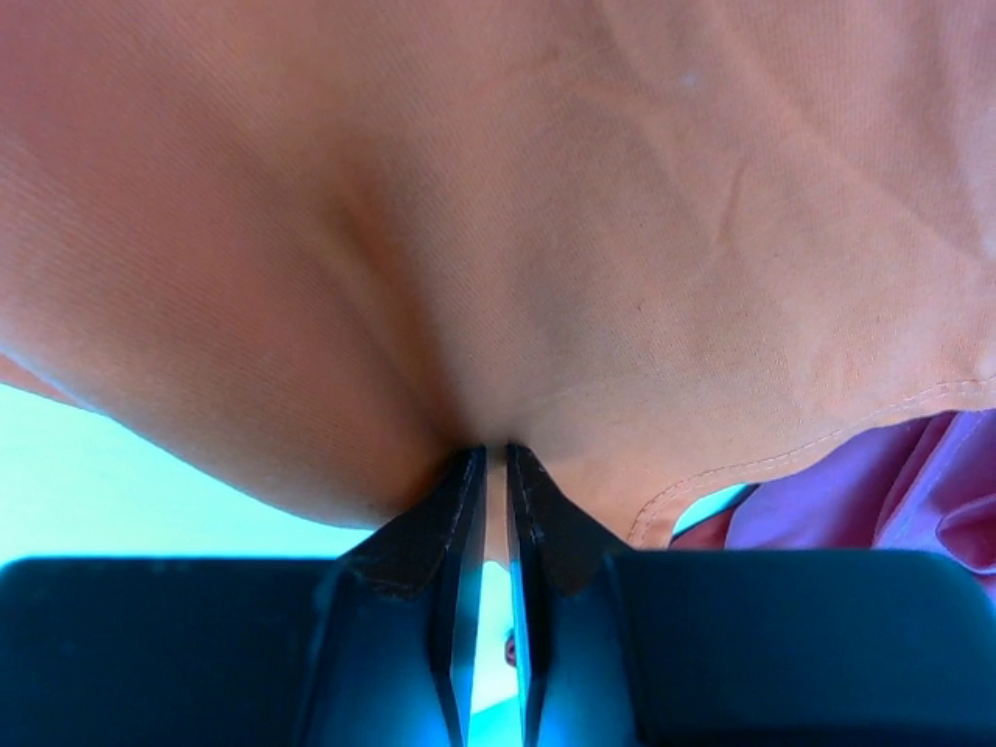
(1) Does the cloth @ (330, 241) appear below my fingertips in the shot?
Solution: no
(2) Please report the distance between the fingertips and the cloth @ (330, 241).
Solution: around 0.075 meters
